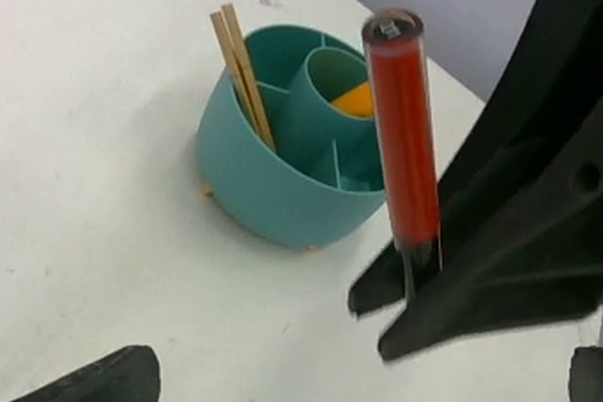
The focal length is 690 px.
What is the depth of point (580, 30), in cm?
19.2
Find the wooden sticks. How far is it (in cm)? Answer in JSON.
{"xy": [244, 71], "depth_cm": 44.1}
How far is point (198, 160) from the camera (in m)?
0.518
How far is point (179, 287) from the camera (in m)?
0.460
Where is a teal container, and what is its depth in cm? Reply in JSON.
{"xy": [274, 177], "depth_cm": 44.5}
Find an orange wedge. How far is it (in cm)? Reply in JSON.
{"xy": [352, 100], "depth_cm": 47.7}
